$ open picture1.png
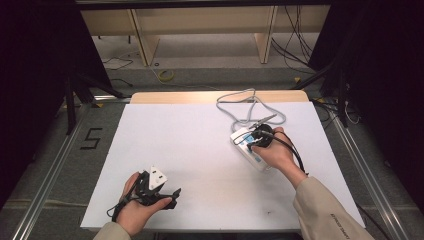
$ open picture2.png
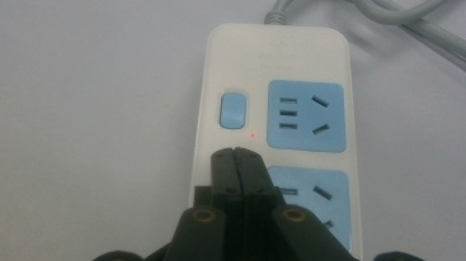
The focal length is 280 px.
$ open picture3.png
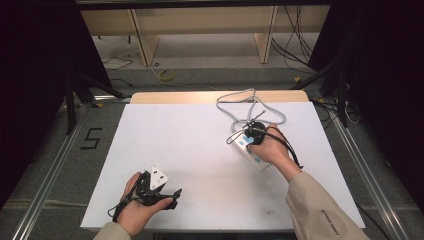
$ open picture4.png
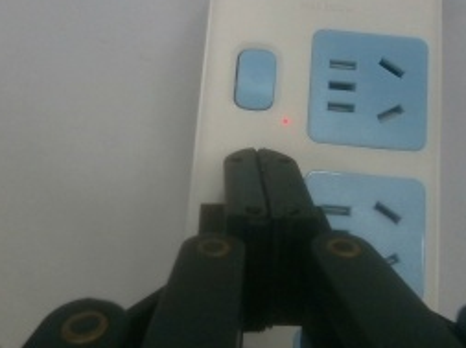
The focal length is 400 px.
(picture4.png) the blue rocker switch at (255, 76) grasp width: 1.1 cm.
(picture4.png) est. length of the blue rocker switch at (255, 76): 1.8 cm.
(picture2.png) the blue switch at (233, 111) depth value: 12.7 cm.
